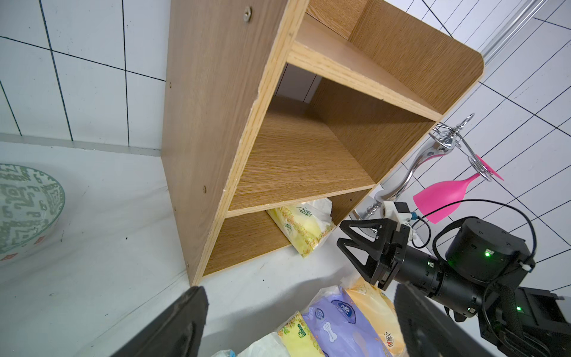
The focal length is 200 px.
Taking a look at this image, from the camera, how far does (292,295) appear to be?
1.145ft

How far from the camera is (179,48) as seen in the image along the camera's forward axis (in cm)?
25.6

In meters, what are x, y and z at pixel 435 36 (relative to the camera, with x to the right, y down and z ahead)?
(0.215, -0.205, 0.306)

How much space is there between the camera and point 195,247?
0.255 m

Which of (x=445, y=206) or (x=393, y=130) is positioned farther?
(x=445, y=206)

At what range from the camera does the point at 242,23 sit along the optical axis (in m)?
0.130

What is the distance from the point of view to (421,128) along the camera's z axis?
1.078 ft

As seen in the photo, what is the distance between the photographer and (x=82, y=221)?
27.8cm

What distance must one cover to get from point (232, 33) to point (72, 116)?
1.261 ft

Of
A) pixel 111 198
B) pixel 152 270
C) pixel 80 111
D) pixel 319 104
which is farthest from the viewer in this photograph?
pixel 319 104

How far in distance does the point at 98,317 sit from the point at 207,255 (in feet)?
0.442

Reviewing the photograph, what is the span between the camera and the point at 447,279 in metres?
0.247

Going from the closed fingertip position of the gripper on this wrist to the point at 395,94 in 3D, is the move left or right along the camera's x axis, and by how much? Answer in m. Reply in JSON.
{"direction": "right", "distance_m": 0.098}

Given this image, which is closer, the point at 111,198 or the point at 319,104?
the point at 111,198

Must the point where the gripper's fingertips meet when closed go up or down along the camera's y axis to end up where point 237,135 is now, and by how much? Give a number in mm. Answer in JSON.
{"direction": "up", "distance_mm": 80}

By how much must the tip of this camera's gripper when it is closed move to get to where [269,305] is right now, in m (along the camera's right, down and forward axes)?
(-0.041, 0.140, 0.226)

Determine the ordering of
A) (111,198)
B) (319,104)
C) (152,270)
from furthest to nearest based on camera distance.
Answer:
1. (319,104)
2. (111,198)
3. (152,270)

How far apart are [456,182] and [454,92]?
0.913 feet

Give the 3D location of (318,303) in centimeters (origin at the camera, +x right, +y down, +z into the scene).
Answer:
(3.6, 18.0, 31.0)

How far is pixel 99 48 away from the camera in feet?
0.964

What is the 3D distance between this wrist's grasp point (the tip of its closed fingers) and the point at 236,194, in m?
0.142

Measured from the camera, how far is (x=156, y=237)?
1.012ft

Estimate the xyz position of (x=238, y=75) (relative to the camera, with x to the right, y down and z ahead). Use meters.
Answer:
(-0.040, -0.068, 0.140)

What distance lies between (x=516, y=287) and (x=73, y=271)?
19.90 inches

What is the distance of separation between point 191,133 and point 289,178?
13.2cm

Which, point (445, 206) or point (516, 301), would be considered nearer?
point (516, 301)

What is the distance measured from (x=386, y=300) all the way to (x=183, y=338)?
40.0cm
